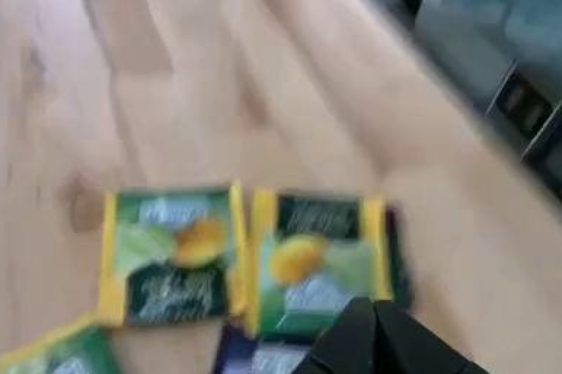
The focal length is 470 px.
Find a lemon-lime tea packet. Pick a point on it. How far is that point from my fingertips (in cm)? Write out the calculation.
Where the fingertips would meet: pixel (380, 325), depth ≈ 11.0 cm
Lemon-lime tea packet: pixel (173, 262), depth ≈ 21.3 cm
Ahead = object depth - fingertip depth = 21.3 - 11.0 = 10.3 cm
Right of the fingertips ≈ -8.4 cm
Down from the fingertips ≈ -1.0 cm
Total distance = √(ahead² + right² + down²) = √(10.3² + (-8.4)² + (-1.0)²) = 13.3 cm
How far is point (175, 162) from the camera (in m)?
0.258
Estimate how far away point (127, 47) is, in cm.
31.6
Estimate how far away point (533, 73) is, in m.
0.279
